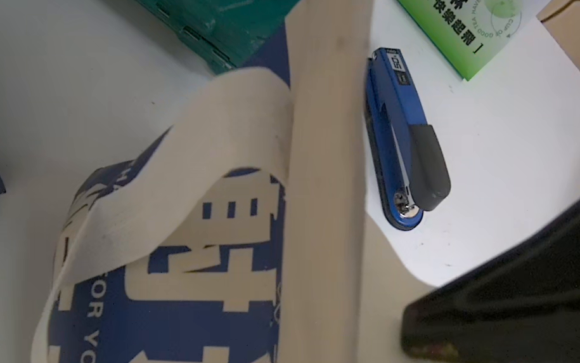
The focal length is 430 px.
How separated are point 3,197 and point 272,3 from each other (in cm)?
22.4

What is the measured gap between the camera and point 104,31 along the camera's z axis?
1.170 feet

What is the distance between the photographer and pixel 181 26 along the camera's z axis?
1.136ft

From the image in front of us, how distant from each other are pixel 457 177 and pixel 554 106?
0.20 m

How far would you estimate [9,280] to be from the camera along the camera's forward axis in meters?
0.28

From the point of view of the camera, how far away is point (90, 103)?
0.33 meters

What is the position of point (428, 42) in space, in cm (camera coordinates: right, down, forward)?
(15.2, -13.7, 47.3)

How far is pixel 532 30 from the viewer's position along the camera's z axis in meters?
0.54

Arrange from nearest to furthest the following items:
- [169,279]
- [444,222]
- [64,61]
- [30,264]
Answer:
[169,279]
[30,264]
[64,61]
[444,222]

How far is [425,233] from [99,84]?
11.49 inches

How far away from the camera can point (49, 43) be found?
340 millimetres

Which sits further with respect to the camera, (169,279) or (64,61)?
(64,61)

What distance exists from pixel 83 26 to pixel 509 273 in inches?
13.95

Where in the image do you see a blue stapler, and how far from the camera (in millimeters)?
(404, 136), 360 millimeters

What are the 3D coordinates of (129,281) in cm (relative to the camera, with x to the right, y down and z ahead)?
(-6.9, 4.2, 18.9)

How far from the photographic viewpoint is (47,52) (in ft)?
1.11

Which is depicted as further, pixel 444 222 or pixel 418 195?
pixel 444 222

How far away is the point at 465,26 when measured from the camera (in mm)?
435
